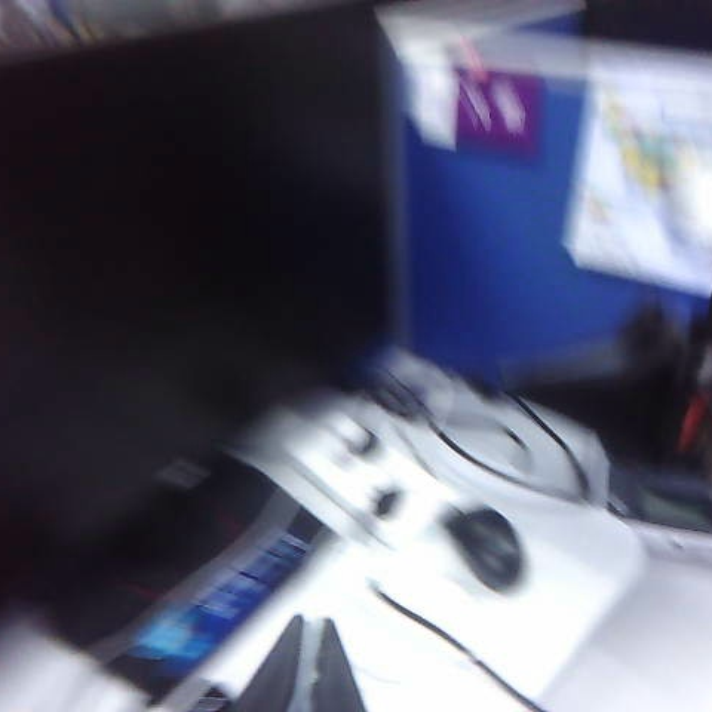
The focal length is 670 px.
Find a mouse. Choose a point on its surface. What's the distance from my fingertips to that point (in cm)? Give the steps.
Where the fingertips would meet: at (311, 627), depth ≈ 9.5 cm
Mouse: at (485, 537), depth ≈ 68.0 cm
Forward = object depth − fingertip depth = 68.0 − 9.5 = 58.5 cm
Right of the fingertips ≈ 11.8 cm
Down from the fingertips ≈ 14.4 cm
Distance = √(forward² + right² + down²) = √(58.5² + 11.8² + 14.4²) = 61.4 cm
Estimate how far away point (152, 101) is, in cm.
46.8
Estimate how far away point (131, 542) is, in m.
0.705
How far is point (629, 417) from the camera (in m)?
0.333
